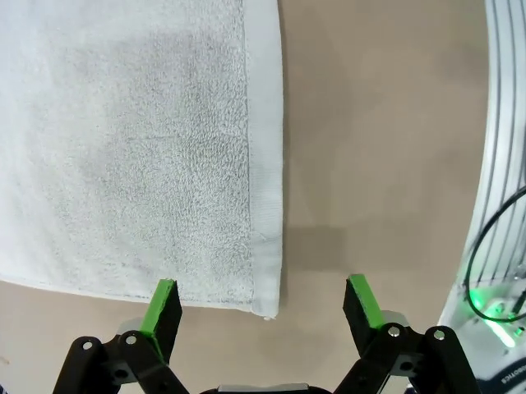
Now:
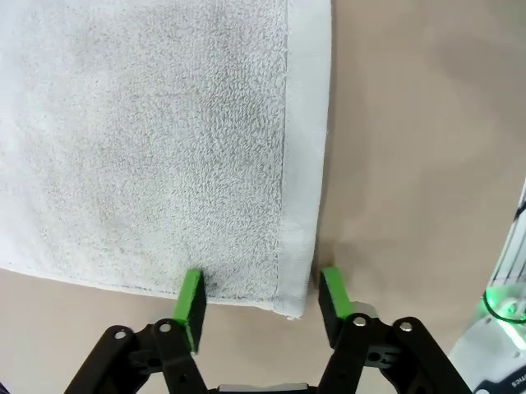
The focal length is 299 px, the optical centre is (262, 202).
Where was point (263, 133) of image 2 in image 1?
[231, 166]
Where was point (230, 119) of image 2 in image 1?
[205, 156]
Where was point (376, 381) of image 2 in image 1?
hidden
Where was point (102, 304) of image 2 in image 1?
[107, 312]
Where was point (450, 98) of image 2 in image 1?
[391, 124]
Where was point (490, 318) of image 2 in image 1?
[477, 319]
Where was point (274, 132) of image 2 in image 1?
[240, 165]
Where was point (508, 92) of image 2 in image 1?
[451, 111]
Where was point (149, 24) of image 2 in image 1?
[137, 79]
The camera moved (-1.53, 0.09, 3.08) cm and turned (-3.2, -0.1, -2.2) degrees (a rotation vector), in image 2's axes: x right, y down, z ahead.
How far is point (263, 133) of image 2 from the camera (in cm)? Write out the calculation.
Match in image 1: (231, 166)
Lens distortion: small
Corrected for the turn = (231, 166) rotated by (3.2, 0.1, 2.2) degrees = (233, 148)
Shift in x = 233 − 263 = -30 px
Pixels from centre = 233 − 262 = -29 px
Depth = (focal length × move right − pixels from centre × move ahead) ÷ shift = (299 × (-1.53) − (-29) × 3.08) ÷ (-30) = (-457.47 − (-89.32)) ÷ (-30) = -368.15 ÷ (-30) = 12.3 cm
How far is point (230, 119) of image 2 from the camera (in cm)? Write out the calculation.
Match in image 1: (205, 156)
Lens distortion: small
Corrected for the turn = (205, 156) rotated by (3.2, 0.1, 2.2) degrees = (207, 137)
Shift in x = 207 − 230 = -23 px
Pixels from centre = 207 − 262 = -55 px
Depth = (focal length × move right − pixels from centre × move ahead) ÷ shift = (299 × (-1.53) − (-55) × 3.08) ÷ (-23) = (-457.47 − (-169.4)) ÷ (-23) = -288.07 ÷ (-23) = 12.5 cm
